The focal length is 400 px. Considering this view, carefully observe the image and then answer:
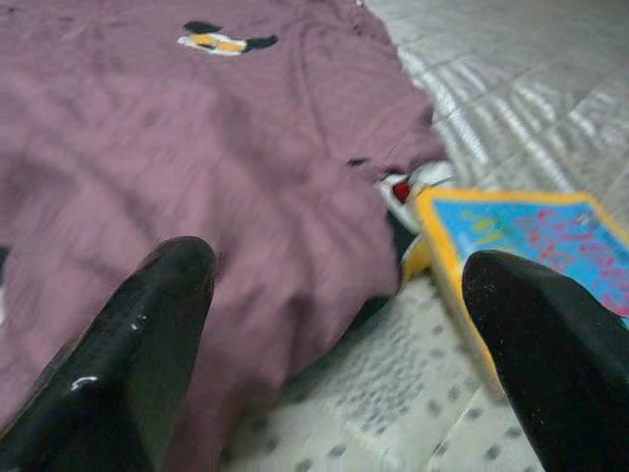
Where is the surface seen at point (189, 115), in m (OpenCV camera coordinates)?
(-0.068, -0.063, 0.211)

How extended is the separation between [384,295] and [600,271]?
187mm

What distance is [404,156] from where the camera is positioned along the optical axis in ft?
1.08

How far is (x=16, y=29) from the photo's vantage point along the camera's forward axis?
49.5 cm

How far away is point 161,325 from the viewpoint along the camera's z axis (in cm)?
6.8

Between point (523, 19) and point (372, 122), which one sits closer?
point (372, 122)

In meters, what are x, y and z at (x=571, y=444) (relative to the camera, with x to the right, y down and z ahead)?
(0.041, 0.034, 0.064)

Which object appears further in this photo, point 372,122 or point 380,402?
point 372,122

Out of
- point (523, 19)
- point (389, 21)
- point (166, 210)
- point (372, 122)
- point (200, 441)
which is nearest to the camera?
point (200, 441)

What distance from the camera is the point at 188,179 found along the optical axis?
6.95 inches

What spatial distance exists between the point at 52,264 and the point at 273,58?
43.6 centimetres

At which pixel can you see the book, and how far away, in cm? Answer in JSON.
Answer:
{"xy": [531, 236], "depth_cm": 31.1}

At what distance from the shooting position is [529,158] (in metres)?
0.43

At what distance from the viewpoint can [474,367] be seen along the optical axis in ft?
0.77

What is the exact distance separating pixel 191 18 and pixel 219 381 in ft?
2.04

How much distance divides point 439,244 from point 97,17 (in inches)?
22.72

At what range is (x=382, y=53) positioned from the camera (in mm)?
566

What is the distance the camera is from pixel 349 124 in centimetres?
39.1
